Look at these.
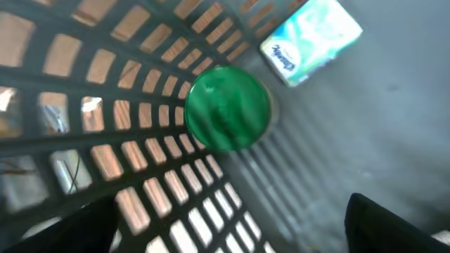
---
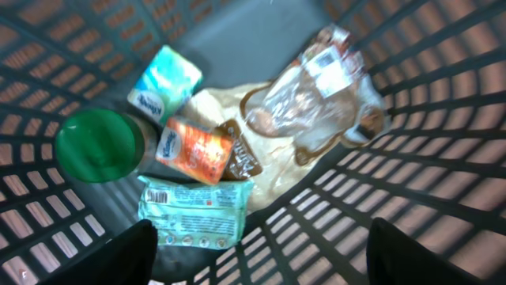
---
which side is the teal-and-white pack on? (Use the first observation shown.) right
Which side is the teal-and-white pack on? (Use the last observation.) left
